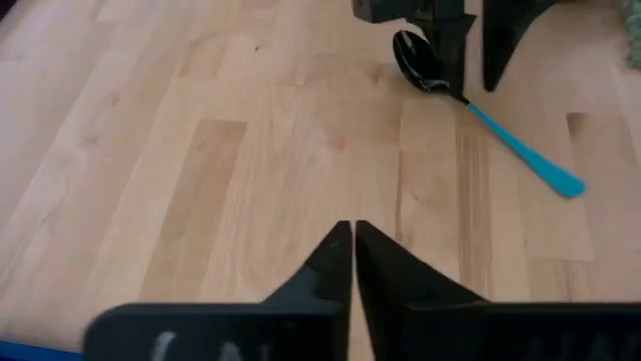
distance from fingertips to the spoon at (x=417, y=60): 23.3 cm.
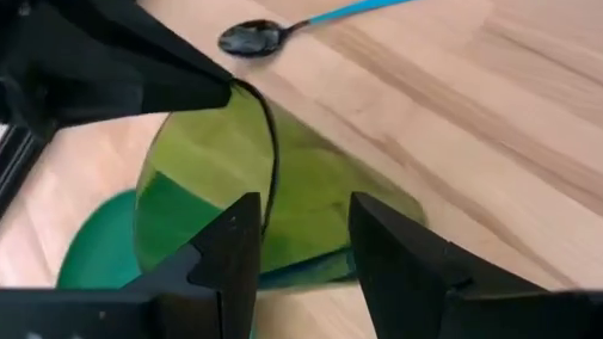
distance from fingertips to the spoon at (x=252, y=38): 28.3 cm.
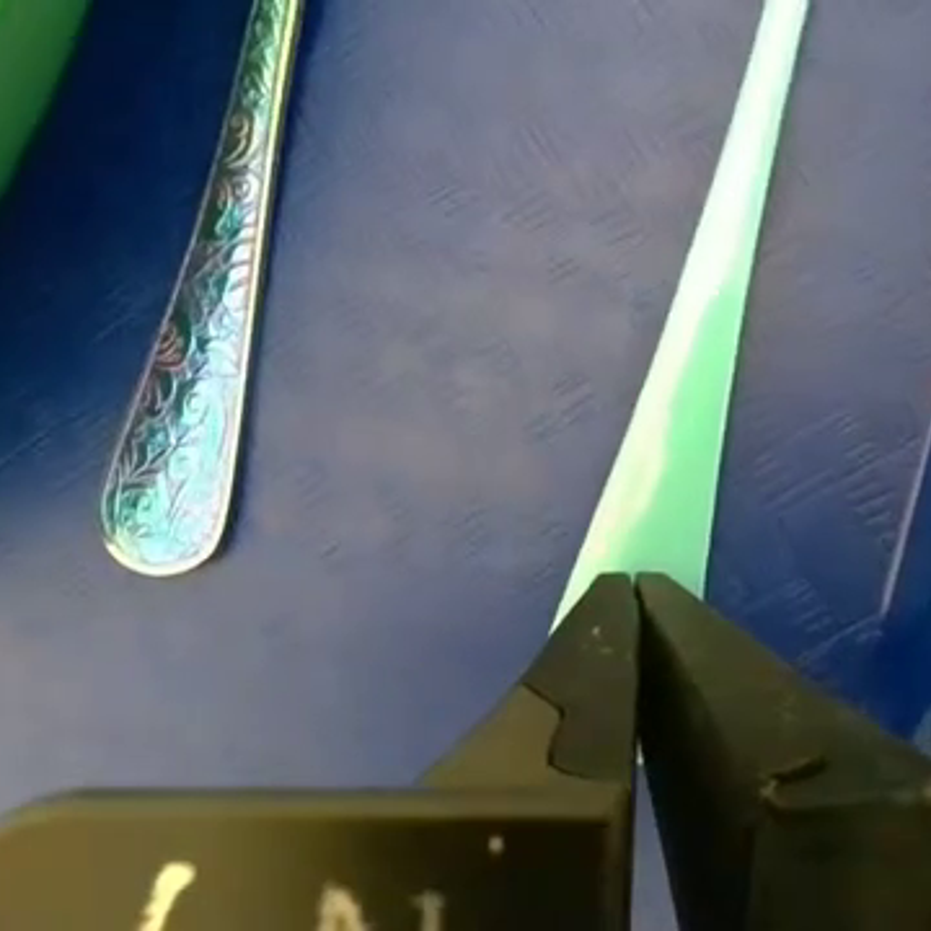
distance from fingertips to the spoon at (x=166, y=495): 7.1 cm.
